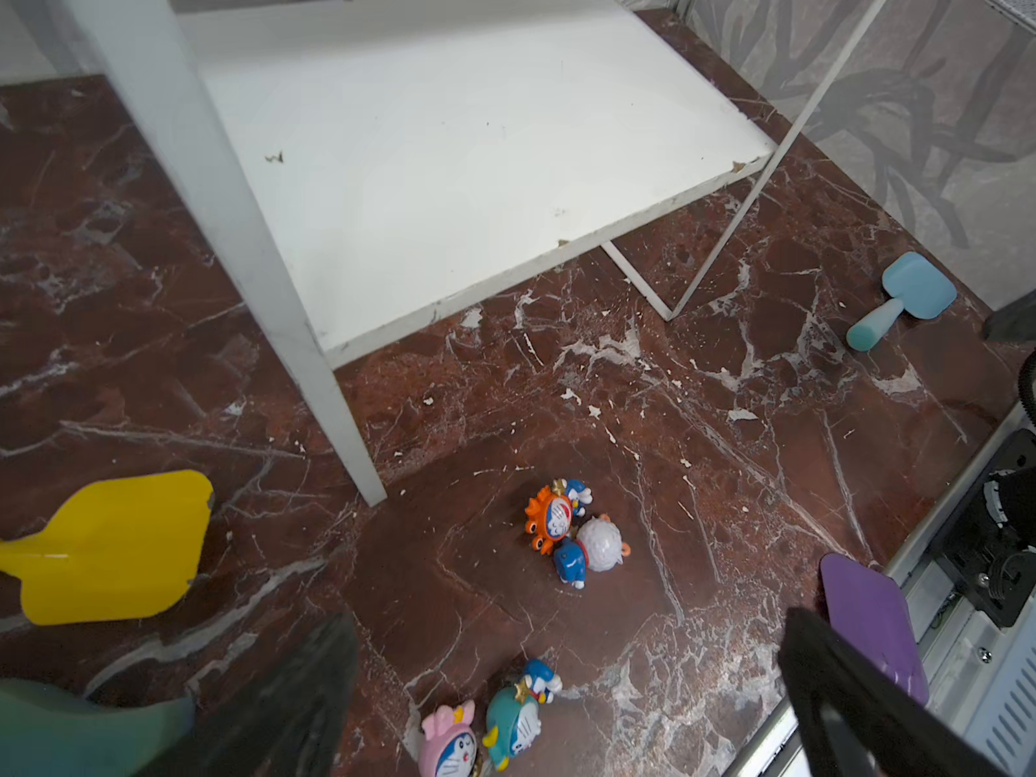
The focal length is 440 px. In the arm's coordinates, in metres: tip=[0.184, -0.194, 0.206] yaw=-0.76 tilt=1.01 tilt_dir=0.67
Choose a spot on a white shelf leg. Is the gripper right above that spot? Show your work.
White shelf leg: at (132, 30)
Spot straight below the gripper: (491, 653)
Gap right in the picture ≈ -0.079 m
Gap up in the picture ≈ 0.073 m
Picture right, in the arm's axes = (cos(yaw), sin(yaw)) = (cos(-0.76), sin(-0.76)) = (0.725, -0.689)
Picture up, in the arm's axes = (-sin(yaw), cos(yaw)) = (0.689, 0.725)
Move = gap right × picture right + gap up × picture up = -0.079 × (0.725, -0.689) + 0.073 × (0.689, 0.725) = (-0.007, 0.107) m
Goal = tip + move = (0.184, -0.194) + (-0.007, 0.107) = (0.177, -0.087) m
Distance to move = √((-0.007)² + 0.107²) = 0.107 m
Lined up (within 0.02 m)? 0.107 ≥ 0.02, so no
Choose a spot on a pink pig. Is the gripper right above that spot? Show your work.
Pink pig: at (443, 748)
Spot straight below the gripper: (491, 653)
Gap right in the picture ≈ -0.022 m
Gap up in the picture ≈ -0.039 m
Picture right, in the arm's axes = (cos(yaw), sin(yaw)) = (cos(-0.76), sin(-0.76)) = (0.725, -0.689)
Picture up, in the arm's axes = (-sin(yaw), cos(yaw)) = (0.689, 0.725)
Move = gap right × picture right + gap up × picture up = -0.022 × (0.725, -0.689) + (-0.039) × (0.689, 0.725) = (-0.043, -0.013) m
Goal = tip + move = (0.184, -0.194) + (-0.043, -0.013) = (0.141, -0.207) m
Distance to move = √((-0.043)² + (-0.013)²) = 0.045 m
Lined up (within 0.02 m)? 0.045 ≥ 0.02, so no
